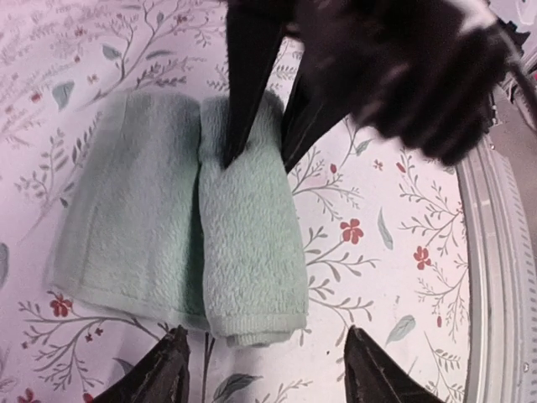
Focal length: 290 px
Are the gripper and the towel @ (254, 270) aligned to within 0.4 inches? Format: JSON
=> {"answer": false}
